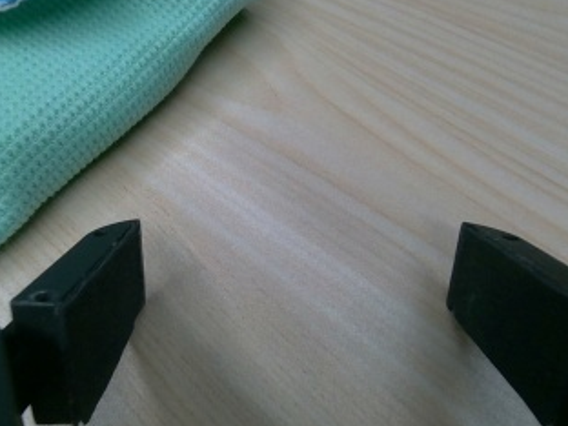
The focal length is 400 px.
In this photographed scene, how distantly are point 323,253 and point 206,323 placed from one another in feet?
0.12

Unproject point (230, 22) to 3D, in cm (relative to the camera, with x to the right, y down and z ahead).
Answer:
(-2.2, -7.7, 15.8)

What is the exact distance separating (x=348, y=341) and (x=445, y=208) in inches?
1.98

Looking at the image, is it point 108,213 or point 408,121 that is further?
point 408,121

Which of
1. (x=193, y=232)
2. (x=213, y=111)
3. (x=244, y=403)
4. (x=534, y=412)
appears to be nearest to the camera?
(x=534, y=412)

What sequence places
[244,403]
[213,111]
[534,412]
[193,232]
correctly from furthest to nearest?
[213,111], [193,232], [244,403], [534,412]

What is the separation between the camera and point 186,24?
130mm

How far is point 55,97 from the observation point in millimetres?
110

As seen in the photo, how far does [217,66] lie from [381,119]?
62mm

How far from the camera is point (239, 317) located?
0.10 meters

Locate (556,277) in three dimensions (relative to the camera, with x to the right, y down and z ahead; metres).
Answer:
(0.044, 0.011, 0.067)

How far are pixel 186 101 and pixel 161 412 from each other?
9.7 centimetres

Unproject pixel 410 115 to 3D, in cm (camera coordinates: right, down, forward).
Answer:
(4.3, -3.3, 13.7)

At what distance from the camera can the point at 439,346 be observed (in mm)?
101

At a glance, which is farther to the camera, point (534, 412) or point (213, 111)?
point (213, 111)

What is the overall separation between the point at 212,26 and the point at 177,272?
0.09m

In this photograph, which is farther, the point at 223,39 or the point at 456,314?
the point at 223,39

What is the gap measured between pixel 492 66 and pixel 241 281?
0.12 metres

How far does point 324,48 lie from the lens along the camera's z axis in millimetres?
152

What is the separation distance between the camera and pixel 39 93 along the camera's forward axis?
0.361 feet

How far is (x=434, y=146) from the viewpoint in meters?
0.13

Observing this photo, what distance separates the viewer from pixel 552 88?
0.480 ft

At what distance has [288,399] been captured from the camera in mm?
92
